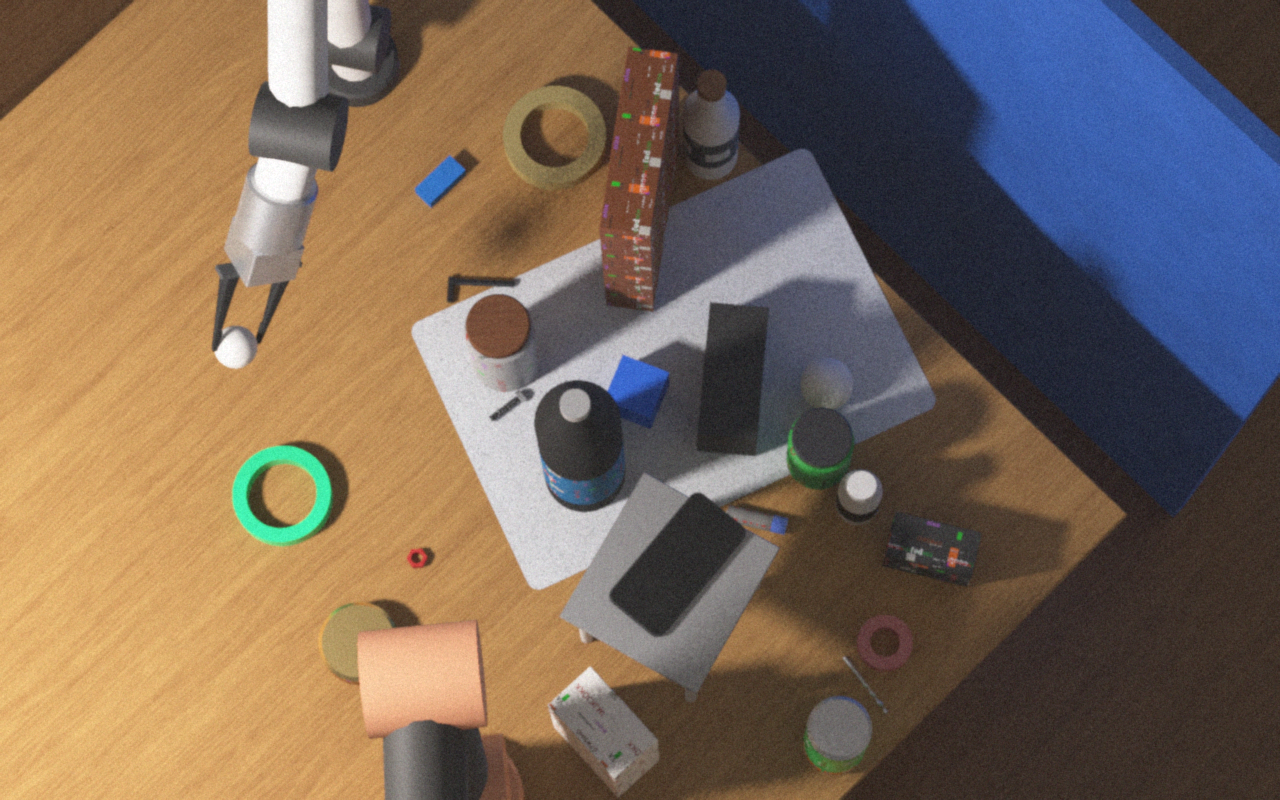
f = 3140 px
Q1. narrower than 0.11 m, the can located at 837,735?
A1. yes

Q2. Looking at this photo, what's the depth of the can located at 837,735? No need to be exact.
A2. 3.2 m

